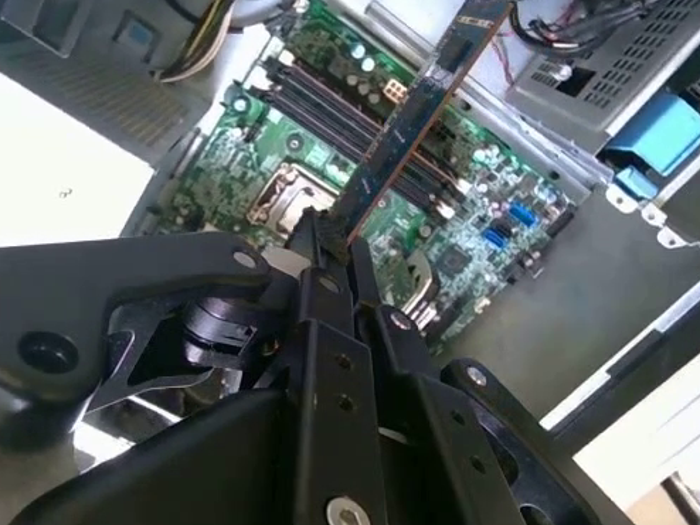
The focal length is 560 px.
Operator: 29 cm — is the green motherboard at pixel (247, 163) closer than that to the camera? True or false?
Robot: false
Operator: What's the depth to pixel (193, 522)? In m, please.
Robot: about 0.061 m
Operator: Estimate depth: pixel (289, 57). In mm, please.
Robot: about 339 mm
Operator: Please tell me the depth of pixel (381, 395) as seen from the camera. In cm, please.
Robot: about 10.5 cm
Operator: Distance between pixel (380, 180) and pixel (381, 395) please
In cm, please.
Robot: about 7.2 cm
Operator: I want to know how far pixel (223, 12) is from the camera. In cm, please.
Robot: about 34.3 cm
